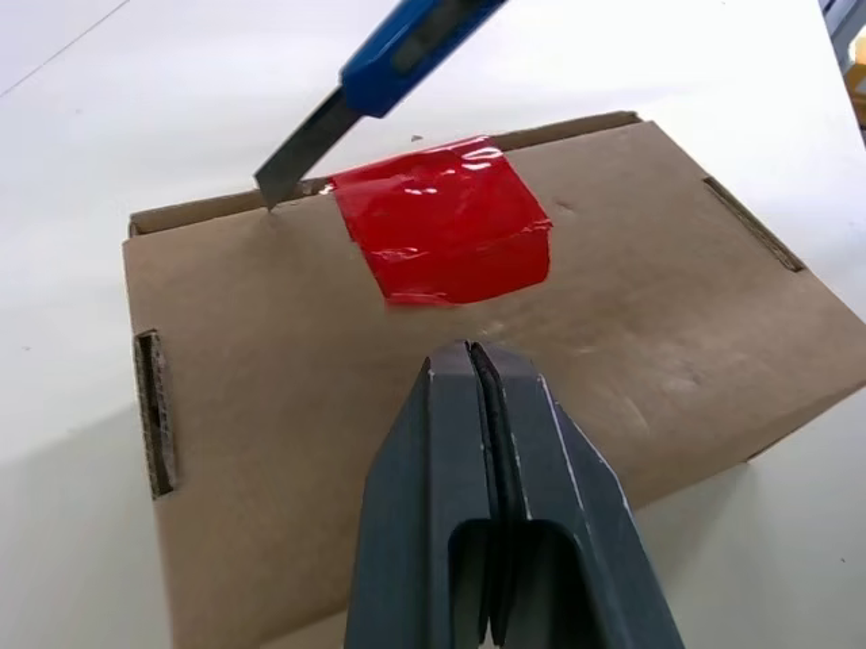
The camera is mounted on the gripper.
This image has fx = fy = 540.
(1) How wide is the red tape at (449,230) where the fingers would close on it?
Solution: 4.7 centimetres
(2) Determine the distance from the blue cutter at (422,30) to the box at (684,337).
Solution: 8.5 centimetres
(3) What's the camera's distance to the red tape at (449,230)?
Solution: 13.0 centimetres
